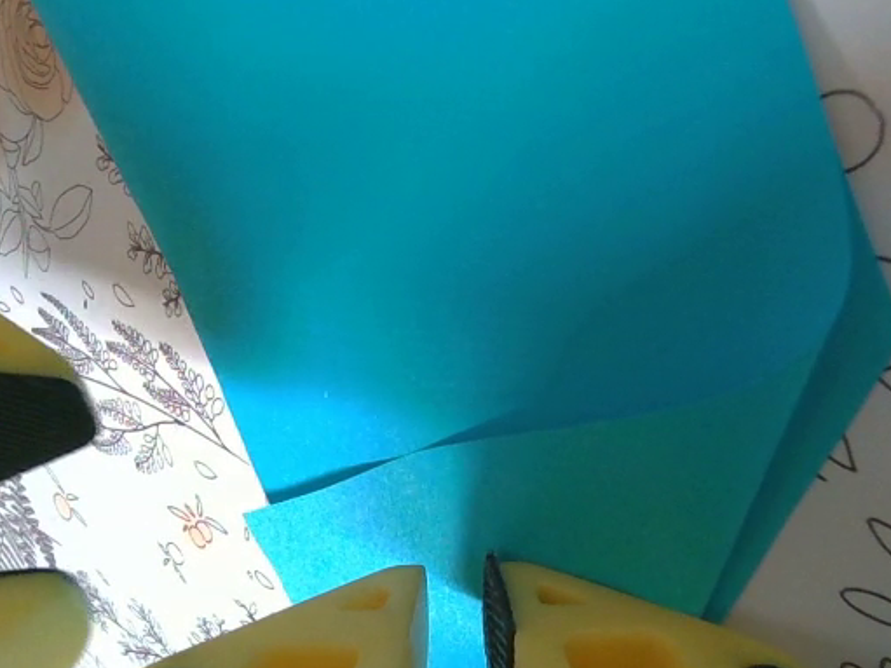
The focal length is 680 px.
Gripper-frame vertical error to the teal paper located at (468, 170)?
Up: 5.6 cm.
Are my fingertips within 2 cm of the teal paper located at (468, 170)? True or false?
False.
